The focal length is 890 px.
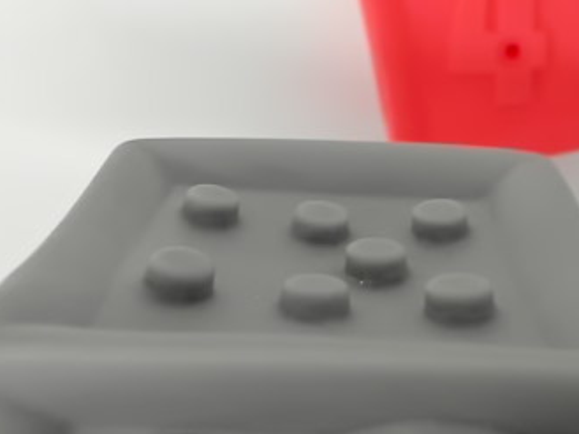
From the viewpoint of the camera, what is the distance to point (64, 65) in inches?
9.44

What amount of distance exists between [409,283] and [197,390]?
23mm

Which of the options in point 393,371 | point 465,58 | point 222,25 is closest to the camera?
point 393,371

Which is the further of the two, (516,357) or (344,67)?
(344,67)

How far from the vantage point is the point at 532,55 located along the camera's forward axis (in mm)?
181

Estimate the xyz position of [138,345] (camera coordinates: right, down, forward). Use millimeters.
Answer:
(-12, 10, 71)

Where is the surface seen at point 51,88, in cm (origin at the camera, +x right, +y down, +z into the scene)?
(-6.4, -3.5, 24.2)

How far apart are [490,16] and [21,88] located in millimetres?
129

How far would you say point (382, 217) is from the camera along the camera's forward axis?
9.6cm

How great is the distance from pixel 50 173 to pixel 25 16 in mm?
43

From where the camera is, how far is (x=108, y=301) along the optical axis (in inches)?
3.05

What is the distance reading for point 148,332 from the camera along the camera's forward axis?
7.2 cm

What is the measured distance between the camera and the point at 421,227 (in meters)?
0.09

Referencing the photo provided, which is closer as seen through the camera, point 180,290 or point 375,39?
point 180,290

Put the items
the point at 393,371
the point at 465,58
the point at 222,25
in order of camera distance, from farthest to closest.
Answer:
the point at 222,25 > the point at 465,58 > the point at 393,371

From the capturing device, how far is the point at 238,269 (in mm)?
84

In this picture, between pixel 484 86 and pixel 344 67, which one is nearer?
pixel 484 86

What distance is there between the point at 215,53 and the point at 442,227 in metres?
0.16

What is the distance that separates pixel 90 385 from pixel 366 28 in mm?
129

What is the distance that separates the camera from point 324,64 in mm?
235

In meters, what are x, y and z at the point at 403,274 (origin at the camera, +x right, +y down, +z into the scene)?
(0.011, 0.005, 0.083)

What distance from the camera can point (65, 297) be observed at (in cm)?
7.7

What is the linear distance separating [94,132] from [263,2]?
0.06 metres
